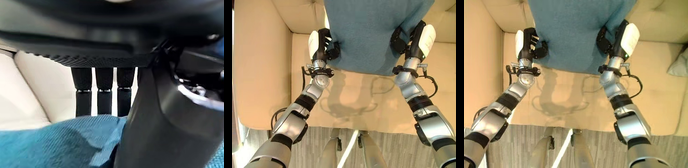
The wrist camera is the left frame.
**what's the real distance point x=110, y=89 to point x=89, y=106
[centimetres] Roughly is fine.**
3 centimetres

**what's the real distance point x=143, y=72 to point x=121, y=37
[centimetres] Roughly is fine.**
3 centimetres

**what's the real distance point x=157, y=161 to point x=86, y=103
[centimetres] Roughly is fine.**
9 centimetres

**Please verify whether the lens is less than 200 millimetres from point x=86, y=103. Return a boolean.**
true

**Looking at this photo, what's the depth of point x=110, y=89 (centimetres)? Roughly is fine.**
16 centimetres

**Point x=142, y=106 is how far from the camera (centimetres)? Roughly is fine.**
7 centimetres

